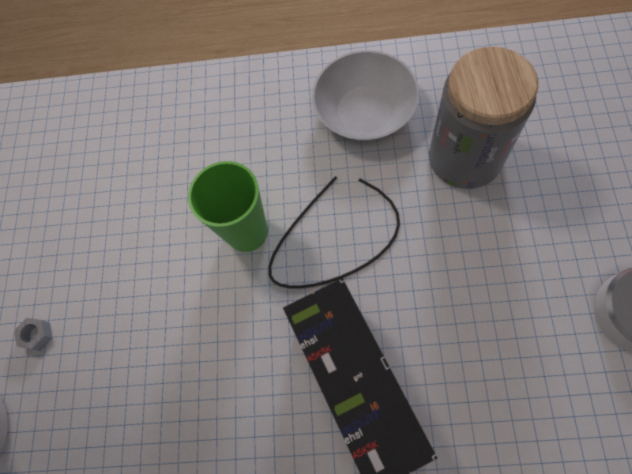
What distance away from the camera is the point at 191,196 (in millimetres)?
497

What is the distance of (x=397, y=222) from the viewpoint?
0.577m

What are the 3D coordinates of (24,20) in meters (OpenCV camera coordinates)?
(-1.004, -0.743, 1.732)

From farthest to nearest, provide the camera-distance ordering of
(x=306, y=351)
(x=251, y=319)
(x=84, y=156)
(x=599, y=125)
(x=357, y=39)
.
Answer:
(x=357, y=39) → (x=84, y=156) → (x=599, y=125) → (x=251, y=319) → (x=306, y=351)

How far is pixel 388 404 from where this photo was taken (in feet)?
1.401

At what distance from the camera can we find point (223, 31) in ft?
5.361

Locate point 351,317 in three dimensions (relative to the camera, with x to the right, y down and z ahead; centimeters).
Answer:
(3.2, 7.3, 45.6)

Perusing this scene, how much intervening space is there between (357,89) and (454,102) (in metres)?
0.202

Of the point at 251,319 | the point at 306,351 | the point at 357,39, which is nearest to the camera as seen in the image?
the point at 306,351

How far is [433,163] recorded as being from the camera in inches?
22.99

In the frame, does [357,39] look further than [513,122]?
Yes

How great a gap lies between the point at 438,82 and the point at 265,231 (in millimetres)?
296

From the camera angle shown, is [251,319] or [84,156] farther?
[84,156]

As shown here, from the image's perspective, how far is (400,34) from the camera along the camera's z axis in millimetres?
1564

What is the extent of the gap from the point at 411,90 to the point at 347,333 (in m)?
0.320

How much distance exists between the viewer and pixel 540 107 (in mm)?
616

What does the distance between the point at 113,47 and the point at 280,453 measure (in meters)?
1.556

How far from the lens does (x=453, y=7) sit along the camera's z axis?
1.581 metres

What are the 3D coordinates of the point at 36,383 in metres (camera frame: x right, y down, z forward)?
(-0.307, 0.161, 0.555)

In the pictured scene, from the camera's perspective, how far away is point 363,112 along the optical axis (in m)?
0.633

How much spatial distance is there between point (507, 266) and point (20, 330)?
1.783 feet

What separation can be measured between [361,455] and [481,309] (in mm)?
212
